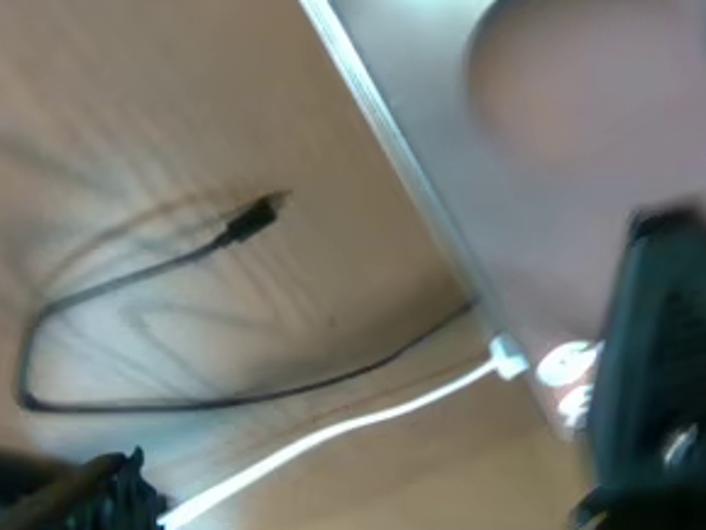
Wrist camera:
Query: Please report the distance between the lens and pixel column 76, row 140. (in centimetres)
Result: Pixel column 76, row 140 sits about 32 centimetres away.
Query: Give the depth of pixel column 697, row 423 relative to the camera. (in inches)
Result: Estimated at 7 inches.
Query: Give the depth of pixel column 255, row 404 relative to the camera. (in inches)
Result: Close to 25 inches.
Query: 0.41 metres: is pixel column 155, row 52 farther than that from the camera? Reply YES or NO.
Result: NO
